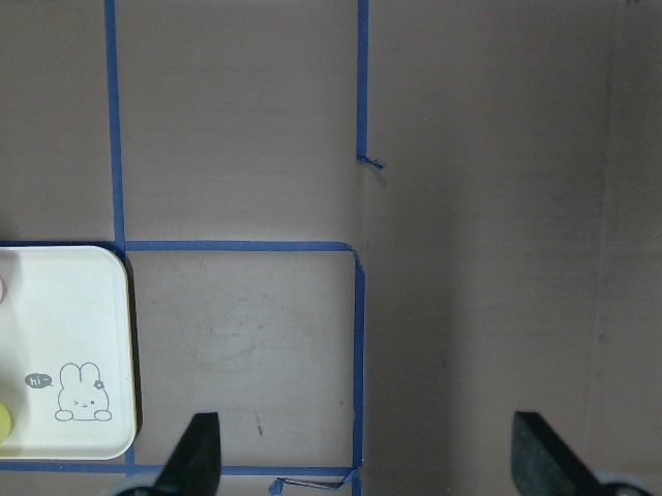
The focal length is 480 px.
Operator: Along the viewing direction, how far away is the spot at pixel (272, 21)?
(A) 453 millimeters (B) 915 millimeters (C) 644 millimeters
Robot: A
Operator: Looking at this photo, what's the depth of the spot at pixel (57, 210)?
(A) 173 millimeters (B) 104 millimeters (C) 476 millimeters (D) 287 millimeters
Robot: C
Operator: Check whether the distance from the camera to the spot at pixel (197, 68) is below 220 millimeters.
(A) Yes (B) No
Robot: B
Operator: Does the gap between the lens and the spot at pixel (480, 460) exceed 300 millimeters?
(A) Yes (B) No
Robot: A
